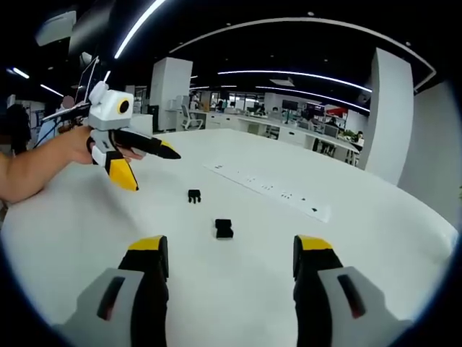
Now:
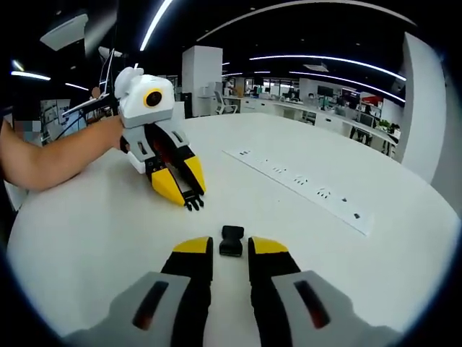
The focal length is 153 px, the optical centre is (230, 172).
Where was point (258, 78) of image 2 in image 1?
[224, 92]
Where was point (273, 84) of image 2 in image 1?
[239, 99]
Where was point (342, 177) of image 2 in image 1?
[302, 183]
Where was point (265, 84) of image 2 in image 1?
[230, 98]
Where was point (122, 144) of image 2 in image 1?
moved
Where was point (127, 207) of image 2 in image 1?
[129, 212]
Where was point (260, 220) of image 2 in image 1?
[241, 214]
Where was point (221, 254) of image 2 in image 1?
[218, 239]
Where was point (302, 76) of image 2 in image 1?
[267, 91]
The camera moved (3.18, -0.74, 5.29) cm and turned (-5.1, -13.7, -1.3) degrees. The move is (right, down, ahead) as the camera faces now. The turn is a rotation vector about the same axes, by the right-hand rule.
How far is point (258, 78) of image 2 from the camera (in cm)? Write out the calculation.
Same point in image 1: (224, 92)
Lens distortion: too large to triangulate
Depth ≈ 451.5 cm
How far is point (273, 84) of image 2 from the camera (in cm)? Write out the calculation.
Same point in image 1: (239, 99)
Lens distortion: too large to triangulate
Depth ≈ 453.1 cm
